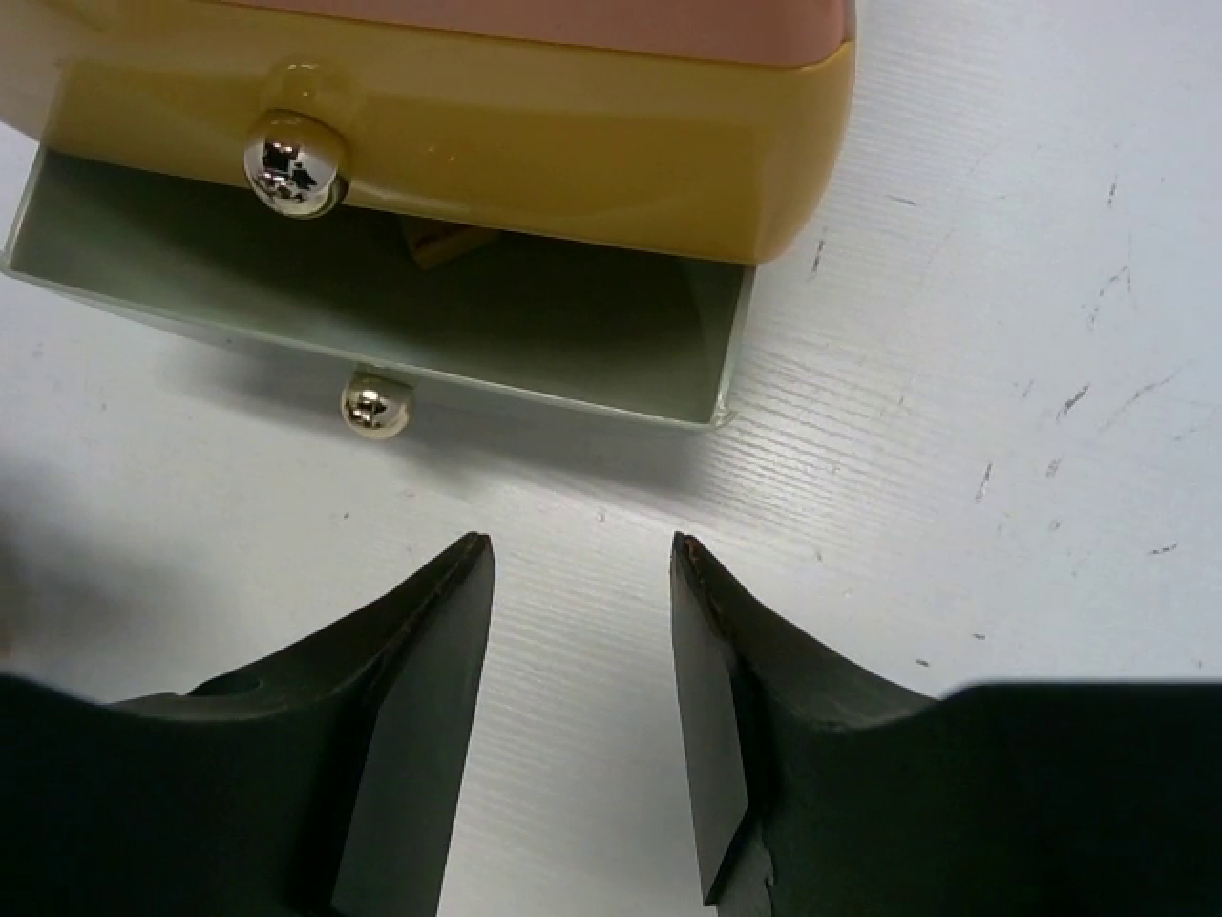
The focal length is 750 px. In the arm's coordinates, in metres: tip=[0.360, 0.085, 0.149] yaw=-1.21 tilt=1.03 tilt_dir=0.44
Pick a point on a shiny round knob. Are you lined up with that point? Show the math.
Shiny round knob: at (294, 161)
Where the gripper would land if it went straight down: (638, 562)
Offset right in the picture ≈ -0.063 m
Offset up in the picture ≈ 0.083 m
Picture right, in the arm's axes = (cos(yaw), sin(yaw)) = (cos(-1.21), sin(-1.21)) = (0.353, -0.936)
Picture up, in the arm's axes = (-sin(yaw), cos(yaw)) = (0.936, 0.353)
Move = offset right × picture right + offset up × picture up = -0.063 × (0.353, -0.936) + 0.083 × (0.936, 0.353) = (0.055, 0.088) m
New position = tip + move = (0.360, 0.085) + (0.055, 0.088) = (0.415, 0.173) m
Distance to move = √(0.055² + 0.088²) = 0.104 m
Lined up (within 0.02 m)? 0.104 ≥ 0.02, so no
